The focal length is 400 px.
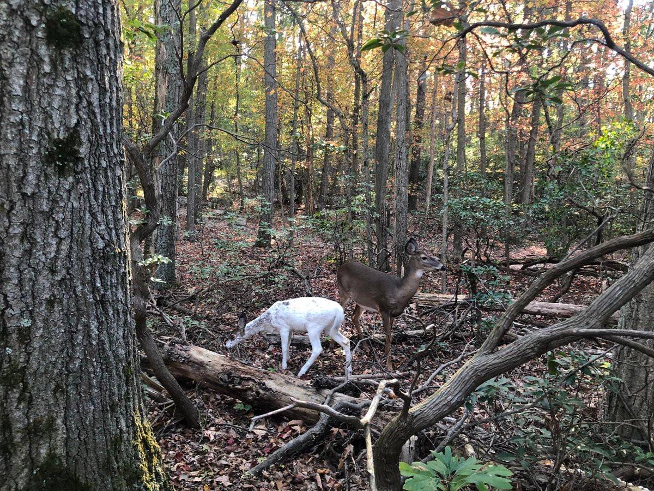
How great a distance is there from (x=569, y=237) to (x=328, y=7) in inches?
338

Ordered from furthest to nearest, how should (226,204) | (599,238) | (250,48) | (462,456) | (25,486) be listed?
(226,204), (250,48), (599,238), (462,456), (25,486)

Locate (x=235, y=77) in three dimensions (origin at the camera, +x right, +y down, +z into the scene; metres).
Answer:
(-4.94, -9.04, 21.23)

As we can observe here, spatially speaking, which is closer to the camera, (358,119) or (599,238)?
(599,238)

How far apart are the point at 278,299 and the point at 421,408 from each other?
581 cm

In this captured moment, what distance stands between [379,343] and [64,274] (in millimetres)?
5530

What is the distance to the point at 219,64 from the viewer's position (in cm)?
1805

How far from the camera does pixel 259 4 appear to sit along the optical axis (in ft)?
49.6

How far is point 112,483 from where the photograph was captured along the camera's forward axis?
2.07 m

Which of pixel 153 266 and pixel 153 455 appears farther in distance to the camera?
pixel 153 266

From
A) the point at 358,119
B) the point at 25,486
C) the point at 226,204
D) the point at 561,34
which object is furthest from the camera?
the point at 226,204

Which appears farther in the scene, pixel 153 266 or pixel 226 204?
pixel 226 204

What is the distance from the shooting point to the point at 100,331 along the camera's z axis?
79.0 inches

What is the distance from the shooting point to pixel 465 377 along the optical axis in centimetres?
248

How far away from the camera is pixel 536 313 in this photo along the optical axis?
20.8 feet

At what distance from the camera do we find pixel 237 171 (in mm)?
24203

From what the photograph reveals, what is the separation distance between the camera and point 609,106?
22000 mm

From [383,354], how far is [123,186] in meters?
5.03

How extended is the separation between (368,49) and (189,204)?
14.3 metres

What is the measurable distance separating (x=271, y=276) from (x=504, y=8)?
636 cm

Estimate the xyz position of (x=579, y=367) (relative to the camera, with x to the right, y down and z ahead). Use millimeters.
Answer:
(1776, 860, 2777)

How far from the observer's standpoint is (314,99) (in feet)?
49.7

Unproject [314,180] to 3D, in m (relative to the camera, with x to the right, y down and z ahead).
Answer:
(-0.72, -3.63, 22.23)
